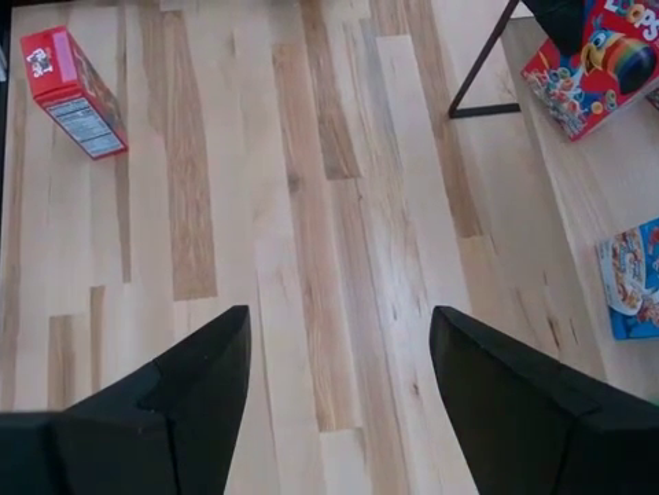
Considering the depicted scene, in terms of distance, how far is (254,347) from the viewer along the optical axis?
451 mm

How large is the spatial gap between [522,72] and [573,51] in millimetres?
61

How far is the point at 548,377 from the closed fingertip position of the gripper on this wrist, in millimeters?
49

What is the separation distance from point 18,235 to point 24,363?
139 millimetres

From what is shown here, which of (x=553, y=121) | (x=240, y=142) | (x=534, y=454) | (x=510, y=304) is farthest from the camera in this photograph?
(x=240, y=142)

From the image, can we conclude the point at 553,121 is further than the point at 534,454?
Yes

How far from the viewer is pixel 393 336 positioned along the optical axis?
0.464 m

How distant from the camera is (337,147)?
1.697 feet

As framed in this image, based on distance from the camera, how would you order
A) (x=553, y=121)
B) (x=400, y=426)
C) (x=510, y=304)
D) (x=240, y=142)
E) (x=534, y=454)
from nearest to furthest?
(x=534, y=454)
(x=553, y=121)
(x=400, y=426)
(x=510, y=304)
(x=240, y=142)

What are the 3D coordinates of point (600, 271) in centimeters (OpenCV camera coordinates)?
(19.9, 1.8, 33.7)

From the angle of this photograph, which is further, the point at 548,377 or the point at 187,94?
the point at 187,94

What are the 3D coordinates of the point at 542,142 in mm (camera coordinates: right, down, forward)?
(170, -84, 366)

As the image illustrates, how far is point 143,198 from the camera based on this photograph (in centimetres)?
48.6

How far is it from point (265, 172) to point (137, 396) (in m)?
0.458

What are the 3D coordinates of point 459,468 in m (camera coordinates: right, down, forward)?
(0.124, 0.213, 0.434)

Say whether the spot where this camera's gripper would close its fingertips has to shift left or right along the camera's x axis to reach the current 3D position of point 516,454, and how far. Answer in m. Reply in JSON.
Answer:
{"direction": "right", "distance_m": 0.027}

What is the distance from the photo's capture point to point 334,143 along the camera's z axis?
519mm

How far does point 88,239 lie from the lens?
0.469 m

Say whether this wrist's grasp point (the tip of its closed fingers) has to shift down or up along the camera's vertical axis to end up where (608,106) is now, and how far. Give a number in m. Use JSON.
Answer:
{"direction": "up", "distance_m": 0.119}

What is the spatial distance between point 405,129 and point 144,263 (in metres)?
0.333

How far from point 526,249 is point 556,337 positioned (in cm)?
9.7

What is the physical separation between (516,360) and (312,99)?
19.64 inches

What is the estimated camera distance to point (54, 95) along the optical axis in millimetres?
383

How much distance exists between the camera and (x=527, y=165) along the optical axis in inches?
20.73

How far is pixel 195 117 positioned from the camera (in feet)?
1.695

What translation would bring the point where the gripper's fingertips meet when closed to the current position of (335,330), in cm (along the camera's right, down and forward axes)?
(0.2, 6.7, 35.2)

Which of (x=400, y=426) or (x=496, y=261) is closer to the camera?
(x=400, y=426)
